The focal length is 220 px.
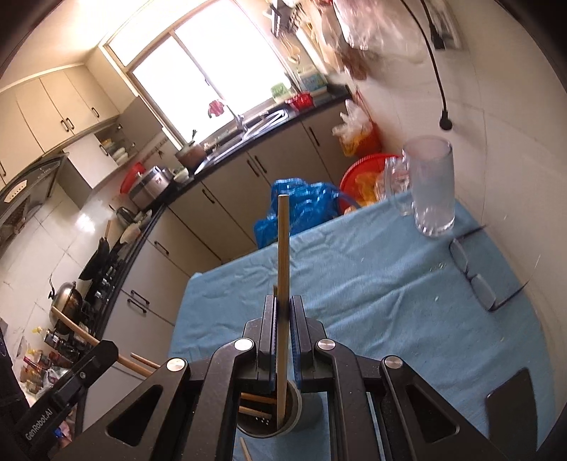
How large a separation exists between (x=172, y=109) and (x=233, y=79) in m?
0.603

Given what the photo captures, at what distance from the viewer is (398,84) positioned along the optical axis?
1.532ft

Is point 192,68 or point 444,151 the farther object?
point 192,68

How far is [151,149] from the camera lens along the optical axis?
5.232 feet

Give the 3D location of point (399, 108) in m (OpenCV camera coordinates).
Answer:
(0.417, -0.476, 0.564)

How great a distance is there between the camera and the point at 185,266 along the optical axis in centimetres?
140.9

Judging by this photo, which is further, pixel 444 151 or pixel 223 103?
pixel 223 103

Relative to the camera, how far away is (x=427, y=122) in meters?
0.443

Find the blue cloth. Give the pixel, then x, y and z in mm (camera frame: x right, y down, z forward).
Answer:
(372, 284), at (146, 61, 317)

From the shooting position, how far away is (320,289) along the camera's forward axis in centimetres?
36.7

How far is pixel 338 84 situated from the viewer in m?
1.035

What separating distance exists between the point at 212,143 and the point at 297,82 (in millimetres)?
873

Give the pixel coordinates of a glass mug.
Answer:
(431,184)

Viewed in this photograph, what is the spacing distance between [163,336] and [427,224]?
126.3 centimetres

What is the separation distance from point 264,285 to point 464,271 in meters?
0.370

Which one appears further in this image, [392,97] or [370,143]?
[370,143]

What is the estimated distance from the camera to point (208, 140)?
1.704 meters

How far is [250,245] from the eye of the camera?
67.75 inches

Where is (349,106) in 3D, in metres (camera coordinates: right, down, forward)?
(0.325, -0.645, 0.827)
